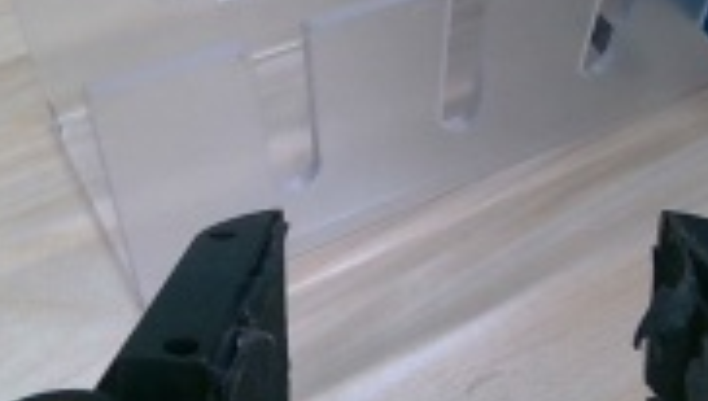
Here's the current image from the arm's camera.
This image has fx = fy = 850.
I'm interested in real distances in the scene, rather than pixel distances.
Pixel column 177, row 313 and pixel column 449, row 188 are 133 millimeters apart.
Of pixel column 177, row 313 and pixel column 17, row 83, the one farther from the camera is pixel column 17, row 83.
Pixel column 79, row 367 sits 176 millimeters from the camera.
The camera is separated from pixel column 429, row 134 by 182 millimeters.
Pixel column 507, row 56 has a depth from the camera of 176 millimeters.
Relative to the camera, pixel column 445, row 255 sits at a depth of 198 millimeters.
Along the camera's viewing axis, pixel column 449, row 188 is 207 millimeters out.
